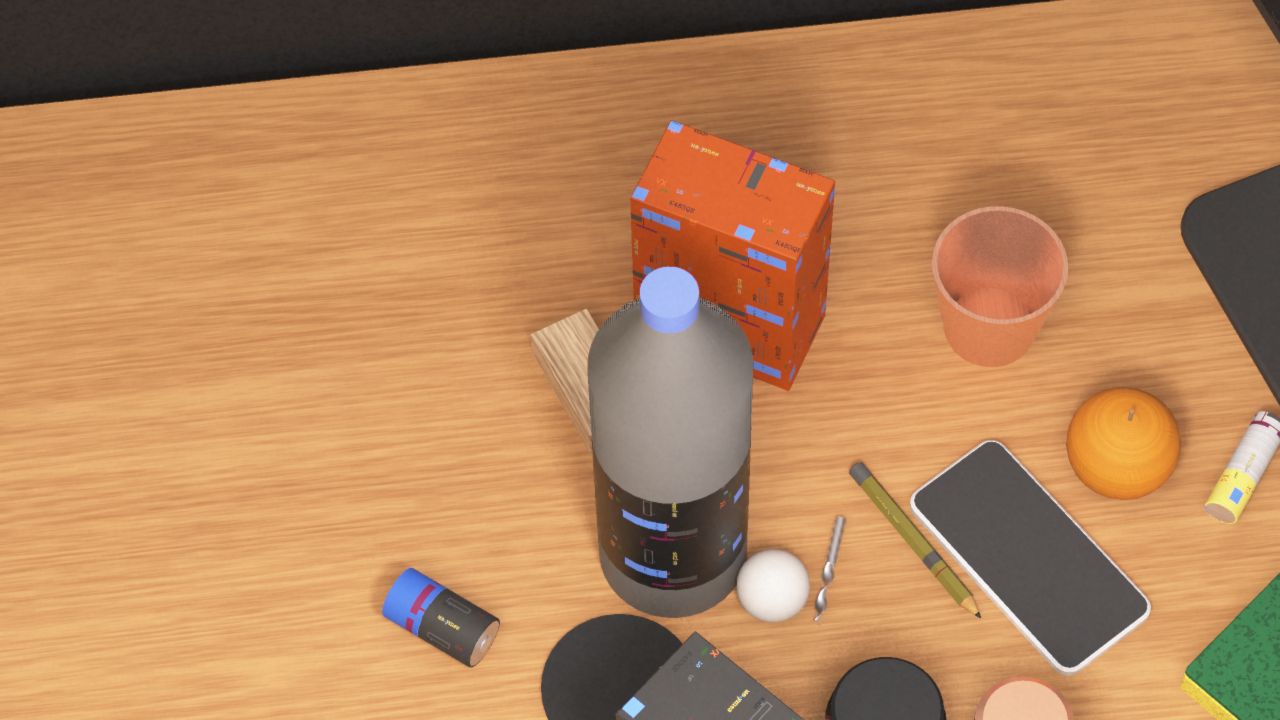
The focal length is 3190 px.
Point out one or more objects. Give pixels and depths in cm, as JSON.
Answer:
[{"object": "ball", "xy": [773, 585], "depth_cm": 183.5}]

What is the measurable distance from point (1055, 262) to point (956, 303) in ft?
0.234

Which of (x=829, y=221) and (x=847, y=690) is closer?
(x=847, y=690)

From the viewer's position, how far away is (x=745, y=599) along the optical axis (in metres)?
1.845

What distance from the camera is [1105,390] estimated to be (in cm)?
188.4

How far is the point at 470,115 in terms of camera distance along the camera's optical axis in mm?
2038

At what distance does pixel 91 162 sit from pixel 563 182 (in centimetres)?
30.1

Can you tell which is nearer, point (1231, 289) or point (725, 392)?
point (725, 392)

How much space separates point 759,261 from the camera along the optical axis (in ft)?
5.966

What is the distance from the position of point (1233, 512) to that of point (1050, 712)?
244 mm

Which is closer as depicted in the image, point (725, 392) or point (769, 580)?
point (725, 392)

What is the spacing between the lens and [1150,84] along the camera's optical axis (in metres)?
2.041

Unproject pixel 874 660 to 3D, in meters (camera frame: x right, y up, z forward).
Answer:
(0.126, -0.162, 1.719)

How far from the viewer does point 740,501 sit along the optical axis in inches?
70.20

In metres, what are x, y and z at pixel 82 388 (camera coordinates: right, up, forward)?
(-0.341, -0.017, 1.949)

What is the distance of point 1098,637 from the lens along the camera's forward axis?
185.2 cm

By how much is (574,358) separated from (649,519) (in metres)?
0.197

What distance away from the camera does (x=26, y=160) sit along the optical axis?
2027 millimetres
